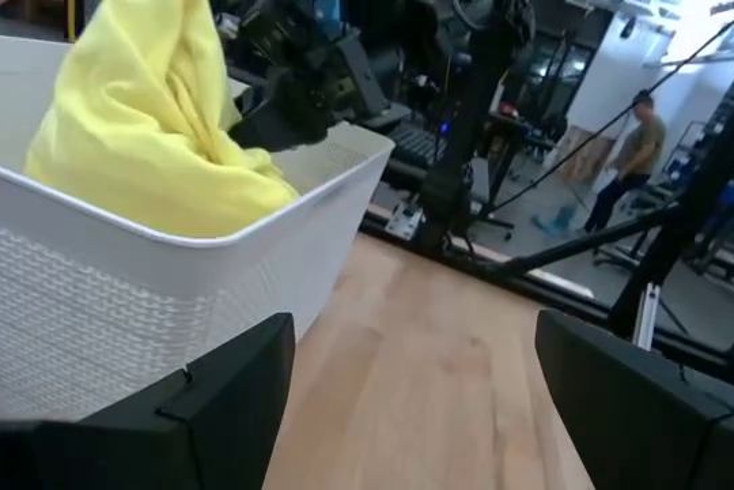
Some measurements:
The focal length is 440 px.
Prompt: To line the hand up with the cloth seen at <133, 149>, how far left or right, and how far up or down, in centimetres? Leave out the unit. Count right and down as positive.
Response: (-14.1, -2.6)

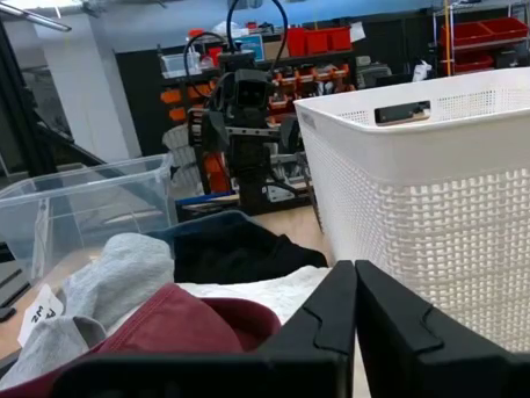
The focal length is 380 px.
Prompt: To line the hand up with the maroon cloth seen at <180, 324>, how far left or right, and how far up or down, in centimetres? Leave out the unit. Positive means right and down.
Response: (-8.5, 7.5)

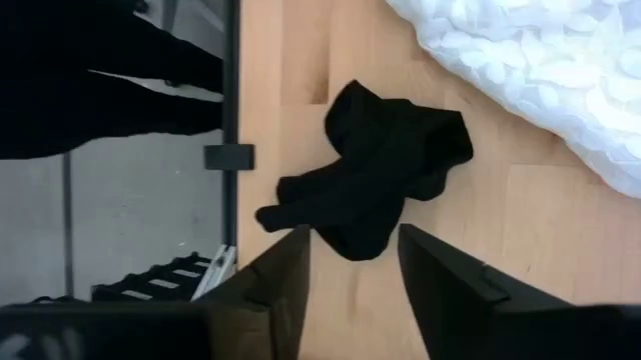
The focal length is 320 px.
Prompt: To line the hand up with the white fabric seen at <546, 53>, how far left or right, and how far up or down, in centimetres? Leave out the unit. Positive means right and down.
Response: (11.9, -6.1)

